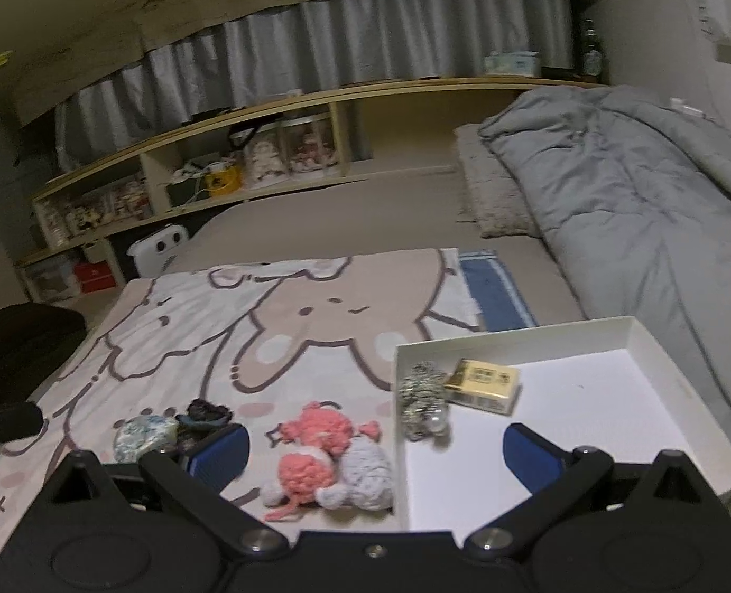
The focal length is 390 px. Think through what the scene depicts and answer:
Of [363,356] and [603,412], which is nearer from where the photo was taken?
[603,412]

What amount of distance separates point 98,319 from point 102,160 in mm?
601

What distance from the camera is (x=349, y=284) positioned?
0.67 meters

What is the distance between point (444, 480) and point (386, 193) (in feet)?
2.92

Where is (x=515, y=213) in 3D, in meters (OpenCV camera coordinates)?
(0.324, -0.185, 0.800)

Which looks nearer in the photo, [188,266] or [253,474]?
[253,474]

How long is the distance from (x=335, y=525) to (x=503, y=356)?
27.3 centimetres

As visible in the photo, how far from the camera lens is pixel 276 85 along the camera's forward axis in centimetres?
132.8

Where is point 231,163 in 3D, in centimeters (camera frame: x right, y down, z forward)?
(-47.7, -47.9, 129.4)

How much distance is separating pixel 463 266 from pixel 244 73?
1187 millimetres

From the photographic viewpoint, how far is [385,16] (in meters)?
1.17

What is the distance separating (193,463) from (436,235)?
81.6 centimetres

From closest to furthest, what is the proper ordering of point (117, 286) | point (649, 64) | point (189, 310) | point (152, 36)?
point (189, 310)
point (649, 64)
point (152, 36)
point (117, 286)

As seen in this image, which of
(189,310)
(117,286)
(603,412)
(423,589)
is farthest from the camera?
(117,286)

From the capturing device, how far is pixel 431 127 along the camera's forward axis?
4.342 ft

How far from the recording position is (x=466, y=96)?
4.106ft

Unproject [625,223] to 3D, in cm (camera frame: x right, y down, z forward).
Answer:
(41.9, -12.8, 53.2)

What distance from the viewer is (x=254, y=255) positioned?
858mm

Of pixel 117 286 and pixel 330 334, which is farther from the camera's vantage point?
pixel 117 286

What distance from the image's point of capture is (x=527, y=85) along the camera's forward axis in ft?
3.26

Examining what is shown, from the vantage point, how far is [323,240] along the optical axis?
880mm

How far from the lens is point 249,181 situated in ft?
4.25

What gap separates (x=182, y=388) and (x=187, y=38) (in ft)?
4.82
